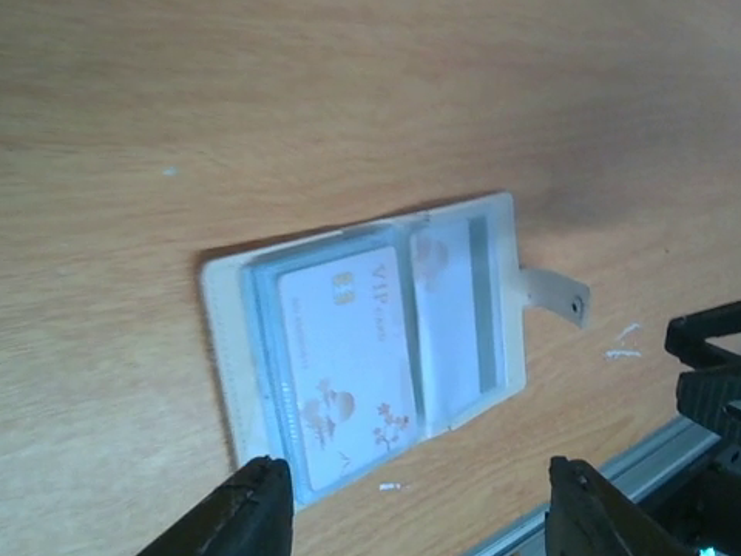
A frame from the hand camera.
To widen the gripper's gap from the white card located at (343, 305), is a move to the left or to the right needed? right
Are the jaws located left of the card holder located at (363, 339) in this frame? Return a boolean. false
